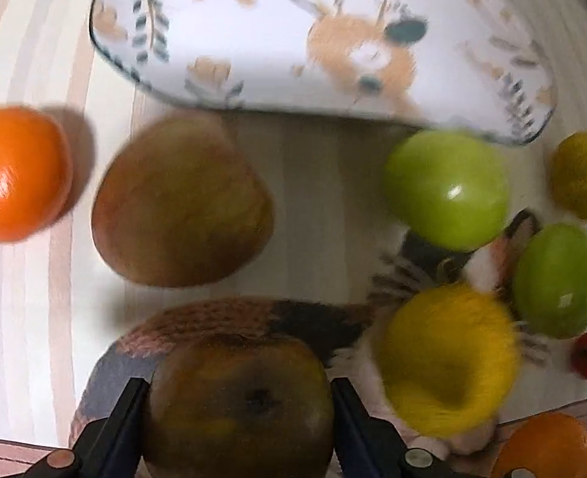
Query: farther from camera: the spot at (x=462, y=61) or the spot at (x=364, y=273)?
Result: spot at (x=462, y=61)
Query: distance camera the spot at (x=318, y=394)
Use m. Digits only.
Result: 0.087
Query: Estimate depth: the spot at (x=250, y=275). Use m. Digits only.
Result: 0.150
Query: At what distance from the camera does the spot at (x=326, y=40) appear (m)? Digits only.
Result: 0.170
Query: how far is it the spot at (x=477, y=131) to the spot at (x=462, y=61)
Use m. Digits only.
Result: 0.047
Query: Range to the spot at (x=477, y=131) (m)? Digits only.
Result: 0.174
Query: How far from the camera would you say the spot at (x=22, y=102) is (m)? Digits only.
Result: 0.145
